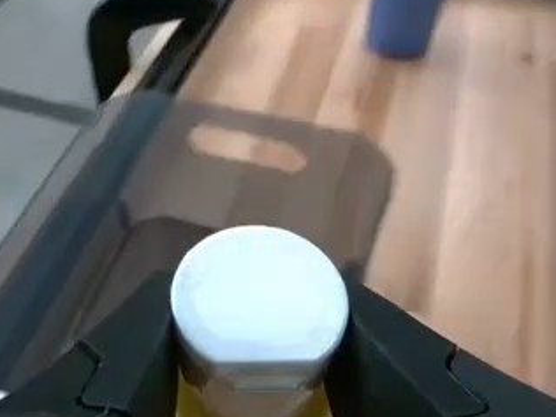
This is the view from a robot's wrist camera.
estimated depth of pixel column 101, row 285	29.2cm
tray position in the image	column 157, row 224
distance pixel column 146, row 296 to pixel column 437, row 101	35.1cm
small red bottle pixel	not in view
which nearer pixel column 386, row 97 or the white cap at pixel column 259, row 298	the white cap at pixel column 259, row 298
